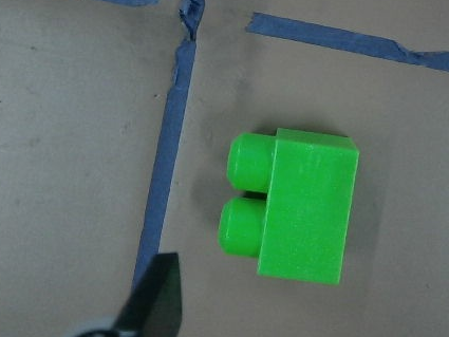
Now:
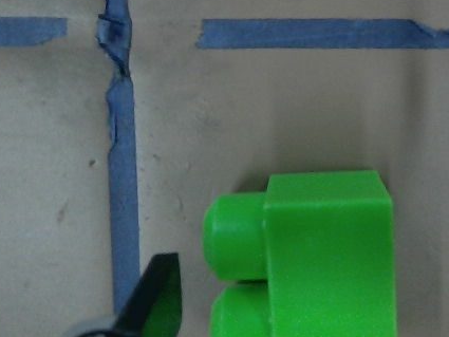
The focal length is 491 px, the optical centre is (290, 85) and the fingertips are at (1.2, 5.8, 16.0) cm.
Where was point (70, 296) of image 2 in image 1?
[117, 187]
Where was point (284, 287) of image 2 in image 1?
[277, 198]
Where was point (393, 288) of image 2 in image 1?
[347, 219]
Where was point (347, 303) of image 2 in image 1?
[317, 217]
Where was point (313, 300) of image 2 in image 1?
[295, 211]
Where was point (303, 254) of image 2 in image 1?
[295, 177]
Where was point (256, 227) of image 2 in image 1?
[267, 155]
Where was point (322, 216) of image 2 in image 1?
[313, 154]
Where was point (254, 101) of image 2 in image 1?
[276, 75]
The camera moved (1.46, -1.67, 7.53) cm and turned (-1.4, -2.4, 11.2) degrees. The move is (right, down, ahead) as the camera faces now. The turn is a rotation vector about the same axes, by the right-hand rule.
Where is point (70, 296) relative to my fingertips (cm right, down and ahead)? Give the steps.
In image 1: (117, 187)
Lens distortion: small
With the camera's turn undone = (117, 187) rotated by (1.4, 2.4, -11.2) degrees = (162, 202)
Shift in y = 202 - 296 = -94 px
Pixels from centre = 202 - 85 = 117 px
Depth = (focal length × move down - pixels from centre × move ahead) / shift = (491 × (-1.67) - 117 × 7.53) / (-94) = (-819.97 - 881.01) / (-94) = -1700.98 / (-94) = 18.1 cm
Right of the camera = (x - centre x) × depth / focal length = (70 - 290) × 18.1 / 491 = -8.1 cm
Down from the camera = (y - centre y) × depth / focal length = (296 - 85) × 18.1 / 491 = 7.8 cm
Offset = (right, down, depth) - fingertips = (-8.1, 7.8, 18.1) - (1.2, 5.8, 16.0) = (-9.3, 2.0, 2.1) cm
Is that point where the fingertips would close? no
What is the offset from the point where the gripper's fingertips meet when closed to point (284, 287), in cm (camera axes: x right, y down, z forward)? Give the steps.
In image 1: (277, 198)
Lens distortion: small
With the camera's turn undone = (277, 198) rotated by (1.4, 2.4, -11.2) degrees = (318, 184)
Shift in y = 184 - 287 = -103 px
Pixels from centre = 184 - 85 = 99 px
Depth = (focal length × move down - pixels from centre × move ahead) / shift = (491 × (-1.67) - 99 × 7.53) / (-103) = (-819.97 - 745.47) / (-103) = -1565.44 / (-103) = 15.2 cm
Right of the camera = (x - centre x) × depth / focal length = (284 - 290) × 15.2 / 491 = -0.2 cm
Down from the camera = (y - centre y) × depth / focal length = (287 - 85) × 15.2 / 491 = 6.3 cm
Offset = (right, down, depth) - fingertips = (-0.2, 6.3, 15.2) - (1.2, 5.8, 16.0) = (-1.4, 0.5, -0.8) cm
Is that point where the fingertips would close? yes
